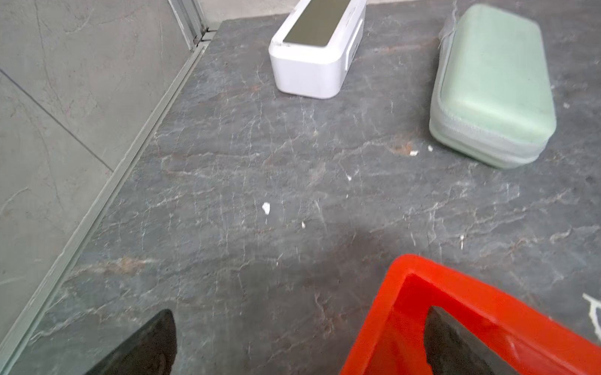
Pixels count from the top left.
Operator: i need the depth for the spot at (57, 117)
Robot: 25.9 centimeters from the camera.
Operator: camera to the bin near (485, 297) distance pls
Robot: The camera is 9.5 centimeters from the bin near (485, 297).
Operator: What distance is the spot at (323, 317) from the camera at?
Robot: 15.2 centimeters, roughly.
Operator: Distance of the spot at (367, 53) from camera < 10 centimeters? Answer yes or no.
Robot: No.
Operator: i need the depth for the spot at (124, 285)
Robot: The camera is 18.1 centimeters from the spot at (124, 285).
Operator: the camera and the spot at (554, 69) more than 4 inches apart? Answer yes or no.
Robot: Yes.
